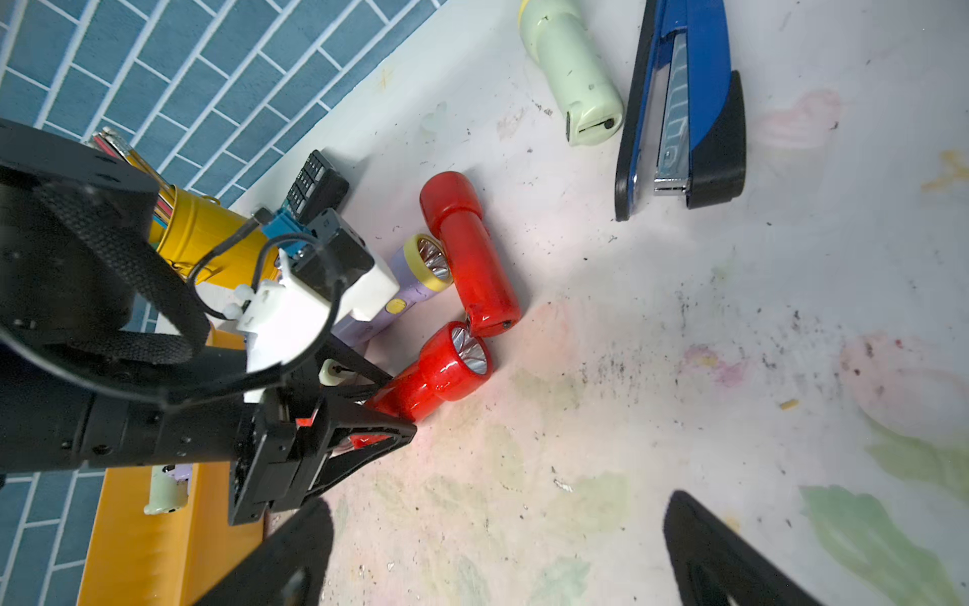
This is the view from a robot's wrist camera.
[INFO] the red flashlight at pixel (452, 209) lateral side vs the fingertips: Left.
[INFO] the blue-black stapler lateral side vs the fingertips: Right.
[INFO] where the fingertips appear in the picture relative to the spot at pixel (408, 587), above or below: Above.
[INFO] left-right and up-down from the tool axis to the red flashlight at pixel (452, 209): Left: 0.03 meters, up: 0.04 meters.
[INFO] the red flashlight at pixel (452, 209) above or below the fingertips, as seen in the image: Above.
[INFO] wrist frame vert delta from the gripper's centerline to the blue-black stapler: Up: 0.08 meters.
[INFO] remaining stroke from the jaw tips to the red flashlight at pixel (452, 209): 0.20 meters.
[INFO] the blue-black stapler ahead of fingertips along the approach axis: 0.13 meters.
